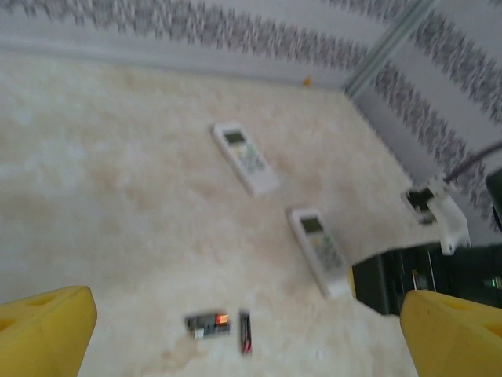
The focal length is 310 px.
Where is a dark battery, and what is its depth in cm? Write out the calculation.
Location: (246, 345)
Edge pixels: (244, 310), (246, 353)
Apparent size = sqrt((246 - 244)^2 + (353 - 310)^2) = 43 px
Actual size: about 4.3 cm
Depth = focal length * actual size / apparent size = 310 * 4.3 / 43 = 31.0 cm
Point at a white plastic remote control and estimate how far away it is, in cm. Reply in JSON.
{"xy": [236, 144], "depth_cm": 47.5}
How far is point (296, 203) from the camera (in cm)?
48.2
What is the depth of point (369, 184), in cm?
59.9
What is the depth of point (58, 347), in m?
0.08
